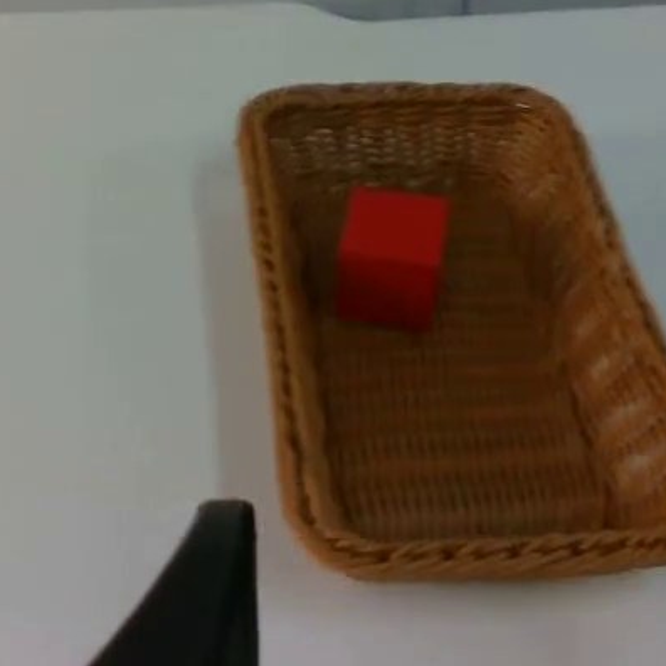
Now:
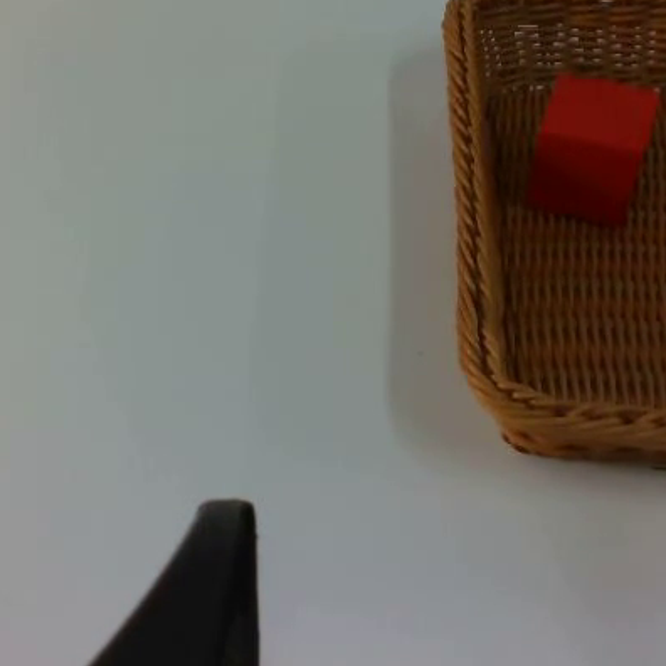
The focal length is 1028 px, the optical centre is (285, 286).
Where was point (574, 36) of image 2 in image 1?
[365, 137]
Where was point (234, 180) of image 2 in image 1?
[38, 316]
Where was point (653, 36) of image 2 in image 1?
[439, 132]
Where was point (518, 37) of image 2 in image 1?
[313, 142]
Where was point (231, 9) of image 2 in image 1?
[20, 123]
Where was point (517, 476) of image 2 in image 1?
[352, 611]
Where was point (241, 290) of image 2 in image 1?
[54, 440]
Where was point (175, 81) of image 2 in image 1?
out of view
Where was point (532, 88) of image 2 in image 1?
[333, 189]
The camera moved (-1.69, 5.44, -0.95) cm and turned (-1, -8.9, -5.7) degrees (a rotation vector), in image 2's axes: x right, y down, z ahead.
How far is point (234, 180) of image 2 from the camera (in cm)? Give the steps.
Same point in image 1: (38, 316)
Lens distortion: small
With the camera's turn undone = (38, 316) rotated by (1, 8.9, 5.7) degrees = (201, 281)
Parallax in y = 281 − 180 = 101 px
Pixels from centre = 281 − 286 = -5 px
Depth = (focal length × move down − pixels from centre × move ahead) / parallax = (1028 × 5.44 − (-5) × (-0.95)) / 101 = (5592.32 − 4.75) / 101 = 5587.57 / 101 = 55.3 cm
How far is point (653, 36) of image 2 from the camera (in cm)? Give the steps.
Same point in image 1: (439, 132)
Lens distortion: small
With the camera's turn undone = (439, 132) rotated by (1, 8.9, 5.7) degrees = (624, 132)
Parallax in y = 132 − 36 = 96 px
Pixels from centre = 132 − 286 = -154 px
Depth = (focal length × move down − pixels from centre × move ahead) / parallax = (1028 × 5.44 − (-154) × (-0.95)) / 96 = (5592.32 − 146.3) / 96 = 5446.02 / 96 = 56.7 cm
